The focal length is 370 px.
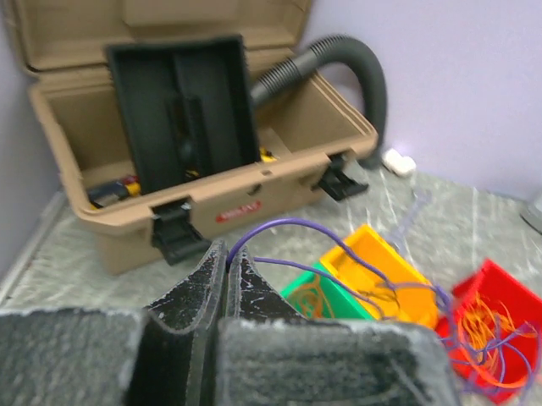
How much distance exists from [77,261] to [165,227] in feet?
0.611

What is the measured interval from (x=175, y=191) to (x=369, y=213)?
43.3cm

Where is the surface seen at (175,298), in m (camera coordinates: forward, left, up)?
(0.086, 0.023, -0.023)

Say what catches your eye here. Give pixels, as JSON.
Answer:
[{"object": "green bin", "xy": [290, 293]}, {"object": "purple cable", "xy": [289, 221]}]

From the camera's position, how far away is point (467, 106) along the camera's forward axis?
0.729 meters

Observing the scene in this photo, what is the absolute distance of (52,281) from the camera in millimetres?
475

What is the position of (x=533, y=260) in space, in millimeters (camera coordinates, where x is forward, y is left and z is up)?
(765, -530, -117)

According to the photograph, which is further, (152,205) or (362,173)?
(362,173)

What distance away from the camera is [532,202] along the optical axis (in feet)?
2.743

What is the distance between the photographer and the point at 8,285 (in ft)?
1.517

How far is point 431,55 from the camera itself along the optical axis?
66.4cm

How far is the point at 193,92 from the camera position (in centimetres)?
54.9

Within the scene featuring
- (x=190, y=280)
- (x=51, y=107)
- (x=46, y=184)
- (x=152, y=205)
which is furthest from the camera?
(x=46, y=184)

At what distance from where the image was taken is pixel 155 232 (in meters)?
0.409

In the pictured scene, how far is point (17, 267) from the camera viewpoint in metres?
0.486

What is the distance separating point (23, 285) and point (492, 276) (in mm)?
705

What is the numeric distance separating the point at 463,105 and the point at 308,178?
39.2cm

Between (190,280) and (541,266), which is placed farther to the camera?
(541,266)
